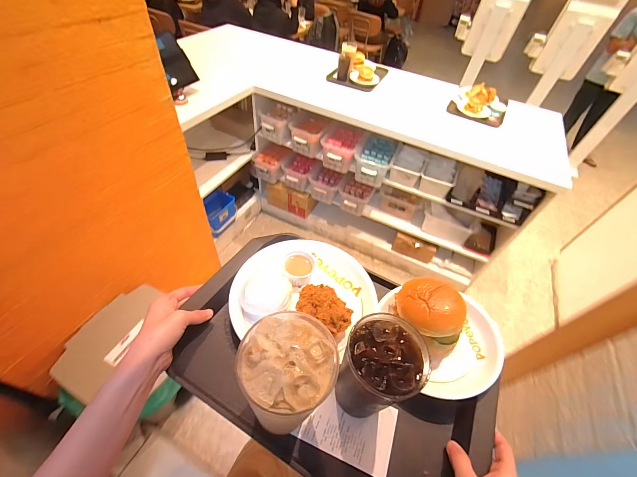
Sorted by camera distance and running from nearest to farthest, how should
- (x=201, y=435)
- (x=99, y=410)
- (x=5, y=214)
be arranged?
(x=99, y=410) < (x=5, y=214) < (x=201, y=435)

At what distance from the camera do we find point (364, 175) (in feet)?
5.078

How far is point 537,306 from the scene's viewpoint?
6.324 feet

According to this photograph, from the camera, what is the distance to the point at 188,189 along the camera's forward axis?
1230 millimetres

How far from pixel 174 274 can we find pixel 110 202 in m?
0.450

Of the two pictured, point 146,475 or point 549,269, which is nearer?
point 146,475

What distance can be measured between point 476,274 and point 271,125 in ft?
5.084

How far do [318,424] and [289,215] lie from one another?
5.771 ft

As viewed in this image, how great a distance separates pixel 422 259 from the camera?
1872 mm

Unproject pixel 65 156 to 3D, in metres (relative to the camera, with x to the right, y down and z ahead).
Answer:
(-0.703, -0.228, 0.796)

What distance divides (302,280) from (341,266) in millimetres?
78

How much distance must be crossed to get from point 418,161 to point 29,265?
5.368 ft

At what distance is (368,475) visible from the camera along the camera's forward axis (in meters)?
0.327

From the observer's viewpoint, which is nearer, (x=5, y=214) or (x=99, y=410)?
(x=99, y=410)

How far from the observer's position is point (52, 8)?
667 mm

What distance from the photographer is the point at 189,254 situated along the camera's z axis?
137.8 centimetres

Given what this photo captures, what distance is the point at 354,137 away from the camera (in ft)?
5.427

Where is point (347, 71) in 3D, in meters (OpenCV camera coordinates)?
(0.163, -0.934, 1.601)

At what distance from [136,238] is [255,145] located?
1.013 meters

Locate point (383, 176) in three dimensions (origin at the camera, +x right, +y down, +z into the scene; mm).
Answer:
(344, -325, 1509)

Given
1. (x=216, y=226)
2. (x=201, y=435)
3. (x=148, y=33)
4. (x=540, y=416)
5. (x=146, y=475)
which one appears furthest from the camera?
(x=216, y=226)

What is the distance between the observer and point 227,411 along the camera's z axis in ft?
1.150

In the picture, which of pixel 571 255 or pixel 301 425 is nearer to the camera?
pixel 301 425
